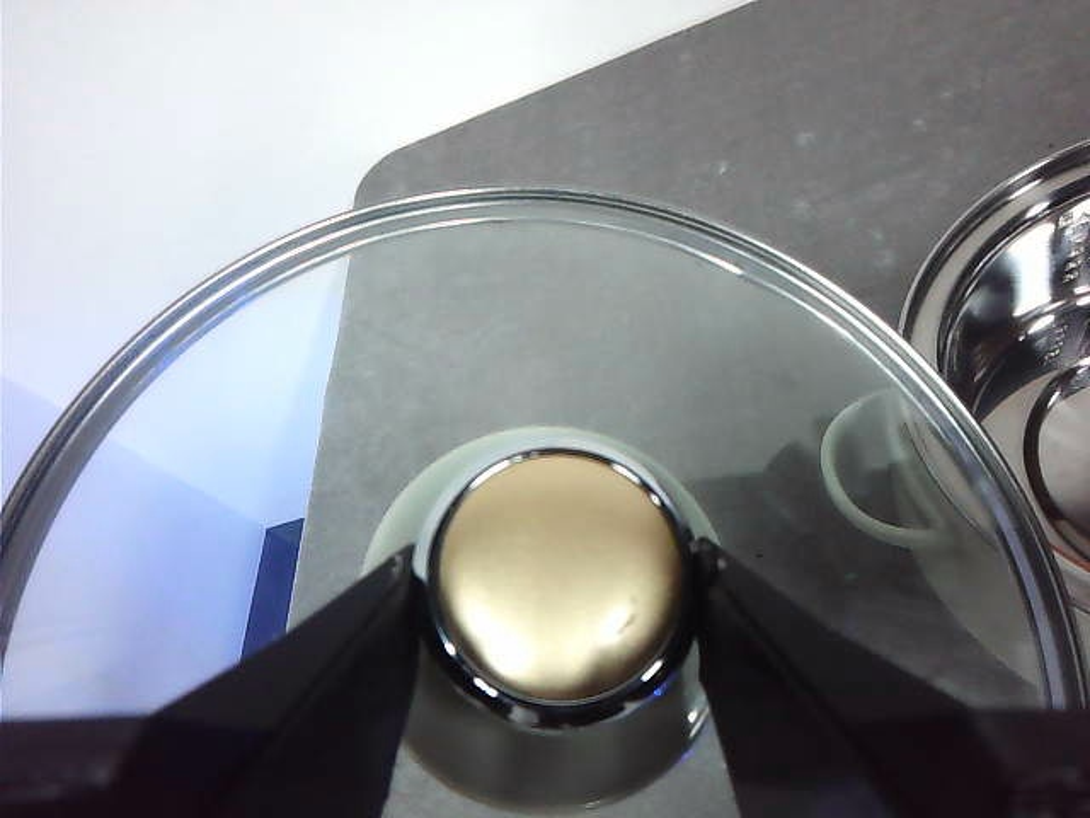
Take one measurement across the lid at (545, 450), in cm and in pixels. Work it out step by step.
Actual size: about 19.7 cm
Edge pixels: (34, 456), (990, 446)
Apparent size = sqrt((990 - 34)^2 + (456 - 446)^2) = 956 px
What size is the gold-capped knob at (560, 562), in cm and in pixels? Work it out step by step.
Actual size: about 3.6 cm
Edge pixels: (560, 452), (560, 701)
Apparent size = 701 - 452 = 249 px
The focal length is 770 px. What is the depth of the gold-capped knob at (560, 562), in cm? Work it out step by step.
Depth = focal length * actual size / apparent size = 770 * 3.6 / 249 = 11.1 cm
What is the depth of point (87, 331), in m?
1.003
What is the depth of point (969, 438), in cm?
16.2
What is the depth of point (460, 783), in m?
0.116
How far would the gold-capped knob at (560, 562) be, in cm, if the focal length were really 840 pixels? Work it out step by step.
Depth = focal length * actual size / apparent size = 840 * 3.6 / 249 = 12.1 cm
